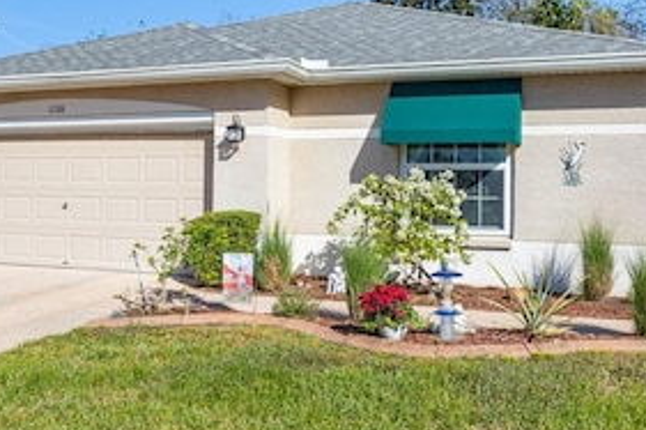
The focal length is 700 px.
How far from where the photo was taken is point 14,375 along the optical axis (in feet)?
21.5

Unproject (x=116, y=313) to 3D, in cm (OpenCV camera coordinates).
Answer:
(-269, 128, 940)

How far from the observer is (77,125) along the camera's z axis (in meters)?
13.4

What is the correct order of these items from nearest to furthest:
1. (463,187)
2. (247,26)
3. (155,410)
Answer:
(155,410), (463,187), (247,26)

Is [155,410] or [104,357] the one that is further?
[104,357]

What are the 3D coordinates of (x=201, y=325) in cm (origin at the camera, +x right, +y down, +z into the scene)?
(-141, 128, 837)

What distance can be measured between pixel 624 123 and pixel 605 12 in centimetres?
2134

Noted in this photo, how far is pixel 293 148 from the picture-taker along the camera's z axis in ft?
41.6

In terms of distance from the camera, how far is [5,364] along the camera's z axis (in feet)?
22.9

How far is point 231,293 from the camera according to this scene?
9.24m

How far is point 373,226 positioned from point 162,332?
3.26 meters

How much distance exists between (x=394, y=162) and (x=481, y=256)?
2.16 metres

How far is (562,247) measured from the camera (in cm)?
1104

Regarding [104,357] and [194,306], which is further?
[194,306]

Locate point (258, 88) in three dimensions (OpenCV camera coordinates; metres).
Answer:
(-1.07, -2.15, 11.90)

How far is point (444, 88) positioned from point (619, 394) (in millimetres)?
6936

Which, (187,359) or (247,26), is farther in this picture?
(247,26)

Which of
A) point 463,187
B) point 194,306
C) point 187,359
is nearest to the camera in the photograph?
point 187,359

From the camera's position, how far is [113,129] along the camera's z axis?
1323 centimetres

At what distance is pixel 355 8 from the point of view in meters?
16.7

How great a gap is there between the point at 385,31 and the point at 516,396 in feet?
33.1

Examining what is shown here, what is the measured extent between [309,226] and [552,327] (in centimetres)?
559

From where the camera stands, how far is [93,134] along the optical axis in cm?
1343
